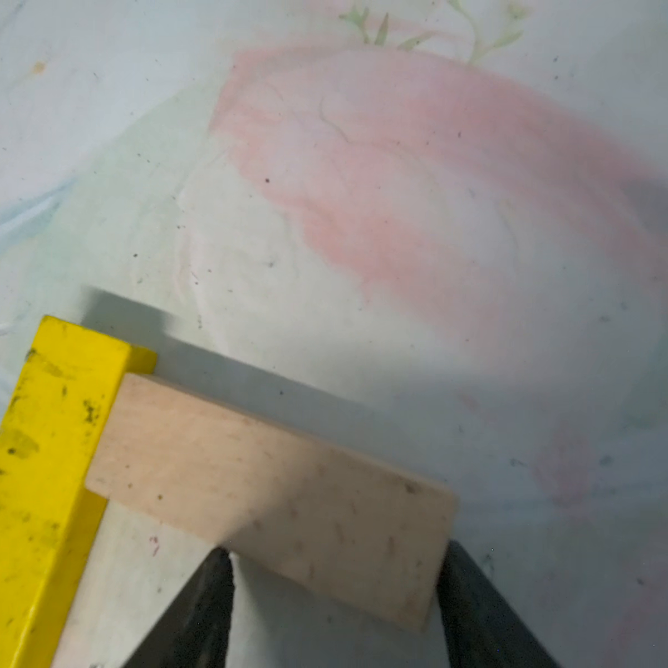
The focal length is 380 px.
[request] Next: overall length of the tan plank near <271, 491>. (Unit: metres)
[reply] ~0.088 metres.
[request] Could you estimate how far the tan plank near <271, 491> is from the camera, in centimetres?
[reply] ~8.7 centimetres.
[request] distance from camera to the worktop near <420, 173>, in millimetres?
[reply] ~118 millimetres.
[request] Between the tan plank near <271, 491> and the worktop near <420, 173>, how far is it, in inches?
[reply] ~3.8 inches.
